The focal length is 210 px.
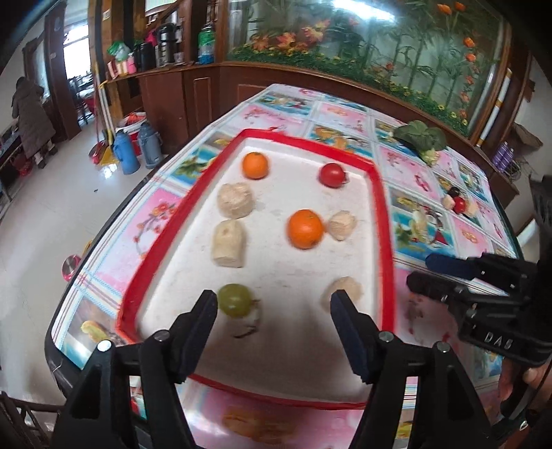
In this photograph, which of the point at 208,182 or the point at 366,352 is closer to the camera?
the point at 366,352

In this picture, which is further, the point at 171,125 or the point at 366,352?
the point at 171,125

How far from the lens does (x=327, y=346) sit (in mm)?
149

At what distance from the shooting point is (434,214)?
0.885ft

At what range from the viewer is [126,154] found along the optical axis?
121.8 centimetres

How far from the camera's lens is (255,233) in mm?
206

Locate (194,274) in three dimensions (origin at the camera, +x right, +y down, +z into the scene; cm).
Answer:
(-6.9, 3.2, 17.5)

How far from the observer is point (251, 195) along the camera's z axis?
207 mm

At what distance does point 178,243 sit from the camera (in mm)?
188

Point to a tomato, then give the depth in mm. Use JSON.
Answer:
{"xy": [332, 175], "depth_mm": 243}

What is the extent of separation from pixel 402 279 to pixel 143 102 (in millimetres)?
1786

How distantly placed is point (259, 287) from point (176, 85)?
56.97 inches

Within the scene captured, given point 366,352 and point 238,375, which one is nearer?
point 366,352

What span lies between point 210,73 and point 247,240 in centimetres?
138.3

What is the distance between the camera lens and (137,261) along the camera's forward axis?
172 mm

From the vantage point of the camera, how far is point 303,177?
0.267 metres

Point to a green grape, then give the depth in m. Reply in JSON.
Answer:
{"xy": [235, 300], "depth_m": 0.143}

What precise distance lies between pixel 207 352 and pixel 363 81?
4.617ft

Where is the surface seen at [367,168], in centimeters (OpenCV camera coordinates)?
(13.6, -10.0, 27.3)

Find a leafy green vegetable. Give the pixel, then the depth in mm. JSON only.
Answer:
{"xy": [422, 138], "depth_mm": 354}
